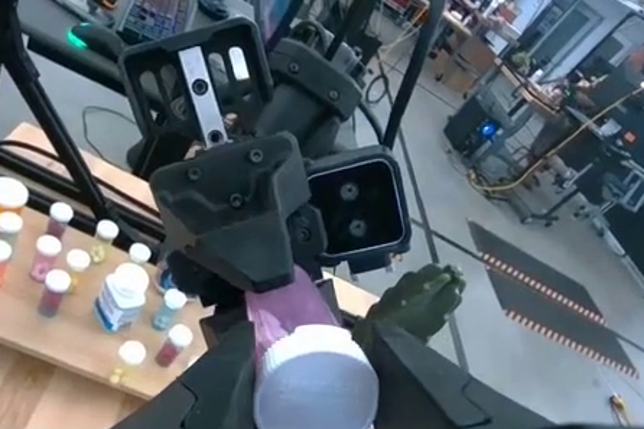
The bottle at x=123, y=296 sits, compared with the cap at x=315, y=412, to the left in the photo.
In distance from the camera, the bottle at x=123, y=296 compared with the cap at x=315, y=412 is farther.
